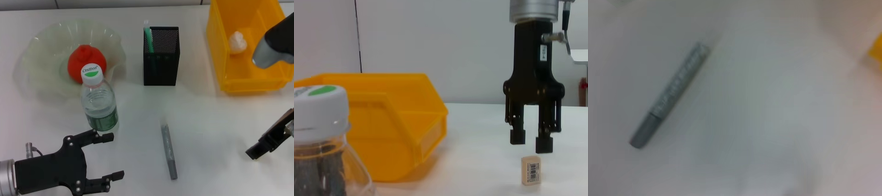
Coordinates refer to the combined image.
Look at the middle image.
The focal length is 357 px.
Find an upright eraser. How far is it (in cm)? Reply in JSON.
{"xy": [531, 169], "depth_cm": 42.3}
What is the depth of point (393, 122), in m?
0.42
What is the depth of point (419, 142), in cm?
42.8
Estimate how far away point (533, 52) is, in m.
0.38
